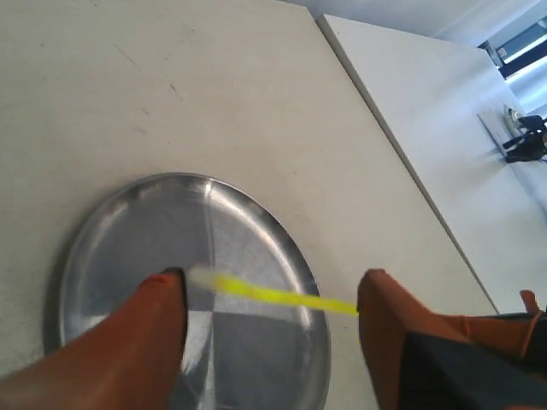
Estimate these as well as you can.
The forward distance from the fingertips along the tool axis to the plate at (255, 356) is 21.0 centimeters.
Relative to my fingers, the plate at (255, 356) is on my left.
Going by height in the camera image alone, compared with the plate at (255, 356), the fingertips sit higher.
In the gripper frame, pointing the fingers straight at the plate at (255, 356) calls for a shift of 1.8 centimeters to the left and 21.3 centimeters down.
